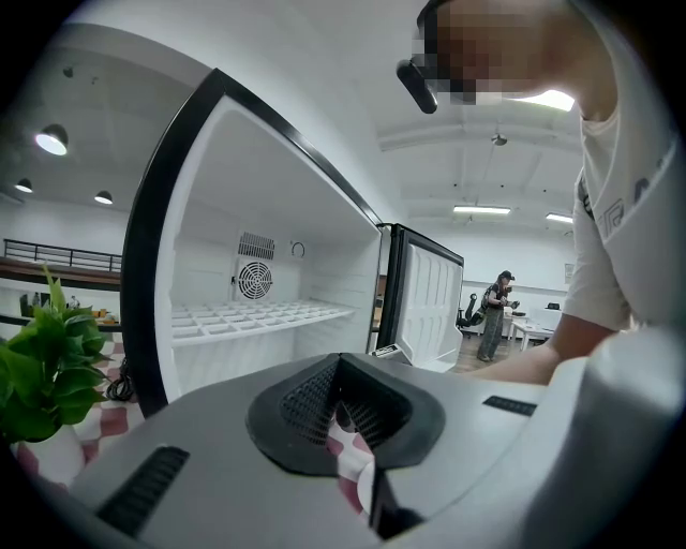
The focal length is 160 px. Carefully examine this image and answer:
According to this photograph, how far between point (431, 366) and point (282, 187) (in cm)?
64.4

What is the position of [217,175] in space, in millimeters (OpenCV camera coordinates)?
(-148, -123, 151)

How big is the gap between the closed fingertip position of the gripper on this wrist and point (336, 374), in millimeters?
20

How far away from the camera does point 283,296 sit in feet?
1.327

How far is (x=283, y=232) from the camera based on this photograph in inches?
14.94

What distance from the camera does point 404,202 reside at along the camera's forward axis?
373.1 centimetres

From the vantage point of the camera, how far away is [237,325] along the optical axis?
0.556 feet

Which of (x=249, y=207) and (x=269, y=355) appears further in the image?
(x=269, y=355)

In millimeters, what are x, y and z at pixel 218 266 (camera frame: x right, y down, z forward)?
(-225, -18, 263)

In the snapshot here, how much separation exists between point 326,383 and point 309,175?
0.206m

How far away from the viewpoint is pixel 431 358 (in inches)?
19.61

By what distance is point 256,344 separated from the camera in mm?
349

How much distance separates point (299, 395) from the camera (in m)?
0.066

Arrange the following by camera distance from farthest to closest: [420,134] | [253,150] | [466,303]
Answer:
[466,303]
[420,134]
[253,150]

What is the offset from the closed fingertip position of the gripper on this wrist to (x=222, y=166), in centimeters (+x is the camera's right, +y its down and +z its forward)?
(-13.8, -17.6, 2.7)

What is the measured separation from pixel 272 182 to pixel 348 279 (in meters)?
0.282

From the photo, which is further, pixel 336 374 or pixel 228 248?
pixel 228 248

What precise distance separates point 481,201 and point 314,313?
460.5 centimetres

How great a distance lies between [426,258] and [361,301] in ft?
0.748

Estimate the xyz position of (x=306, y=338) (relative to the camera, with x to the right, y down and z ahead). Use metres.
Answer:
(-0.095, 0.181, 0.451)

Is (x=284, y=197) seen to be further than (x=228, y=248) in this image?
No

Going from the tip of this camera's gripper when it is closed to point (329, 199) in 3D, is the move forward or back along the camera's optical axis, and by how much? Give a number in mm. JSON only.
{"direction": "forward", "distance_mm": 123}

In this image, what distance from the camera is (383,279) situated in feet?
1.255

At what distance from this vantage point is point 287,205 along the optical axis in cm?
25.6

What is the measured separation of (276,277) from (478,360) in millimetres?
3523

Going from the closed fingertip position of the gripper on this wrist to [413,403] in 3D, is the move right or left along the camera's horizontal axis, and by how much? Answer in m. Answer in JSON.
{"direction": "right", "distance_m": 0.021}

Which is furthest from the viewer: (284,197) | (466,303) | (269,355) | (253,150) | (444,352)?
(466,303)
